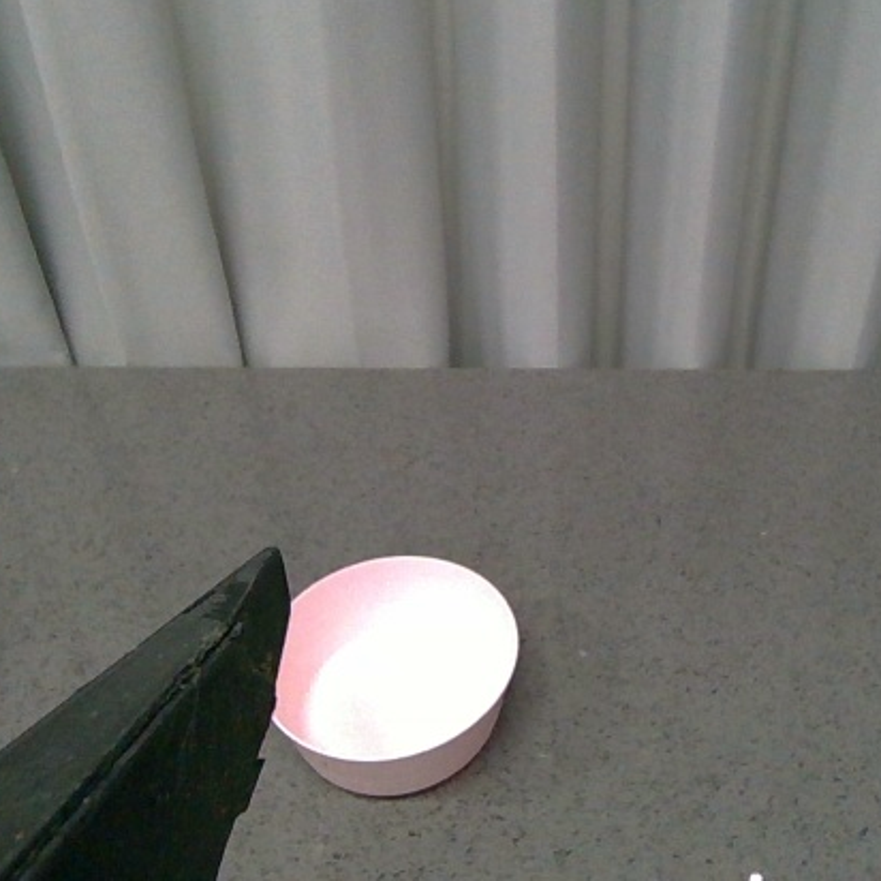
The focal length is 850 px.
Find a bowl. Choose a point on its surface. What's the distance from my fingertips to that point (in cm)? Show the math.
Where the fingertips would meet: pixel (617, 569), depth ≈ 10.0 cm
Bowl: pixel (400, 646), depth ≈ 45.7 cm
Forward = object depth - fingertip depth = 45.7 - 10.0 = 35.7 cm
Right of the fingertips ≈ -8.8 cm
Down from the fingertips ≈ 12.2 cm
Distance = √(forward² + right² + down²) = √(35.7² + (-8.8)² + 12.2²) = 38.7 cm
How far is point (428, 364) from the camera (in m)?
0.729
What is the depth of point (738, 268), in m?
0.716
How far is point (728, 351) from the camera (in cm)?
75.3
